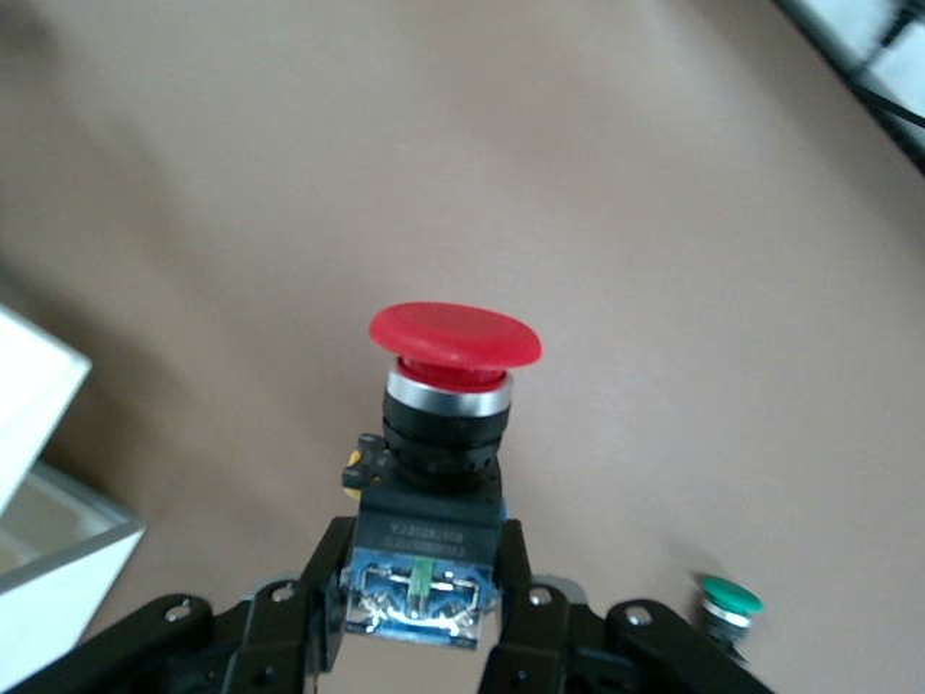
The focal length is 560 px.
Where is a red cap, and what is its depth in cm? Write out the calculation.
Position in the image: (457, 347)
Opposite edges: (370, 333), (535, 360)
Size in the image = √((535 - 370)² + (360 - 333)²) = 167 px
Physical size ≈ 3.8 cm
Distance from the camera = focal length × physical size / size in the image = 560 × 3.8 / 167 = 12.7 cm
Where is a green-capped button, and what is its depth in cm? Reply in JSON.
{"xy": [724, 593], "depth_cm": 36.7}
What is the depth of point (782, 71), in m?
0.40
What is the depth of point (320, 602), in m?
0.12
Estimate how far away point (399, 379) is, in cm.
12.4
